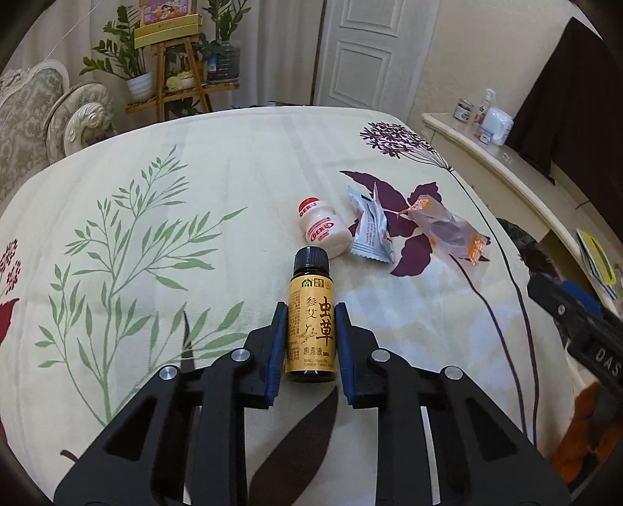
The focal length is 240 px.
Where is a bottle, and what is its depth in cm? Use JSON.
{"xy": [310, 299], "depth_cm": 11.1}
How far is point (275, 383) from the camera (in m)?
0.069
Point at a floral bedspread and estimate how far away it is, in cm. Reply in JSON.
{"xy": [152, 246], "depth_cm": 14.5}
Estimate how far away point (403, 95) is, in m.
1.261
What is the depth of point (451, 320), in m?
0.134
